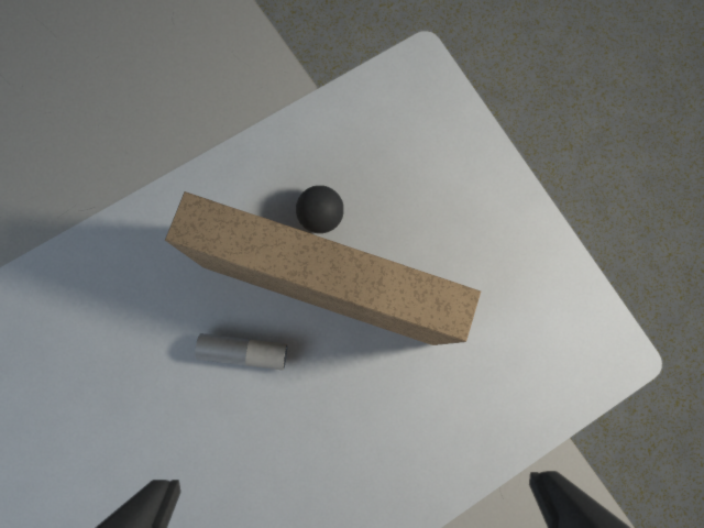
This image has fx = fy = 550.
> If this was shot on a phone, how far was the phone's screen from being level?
About 10°.
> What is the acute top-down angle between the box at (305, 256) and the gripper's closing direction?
About 20°.
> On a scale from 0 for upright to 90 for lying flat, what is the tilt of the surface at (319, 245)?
About 90°.
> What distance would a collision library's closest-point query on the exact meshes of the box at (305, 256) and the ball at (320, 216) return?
About 20 mm.
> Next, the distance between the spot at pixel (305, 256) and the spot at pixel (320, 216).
About 89 mm.
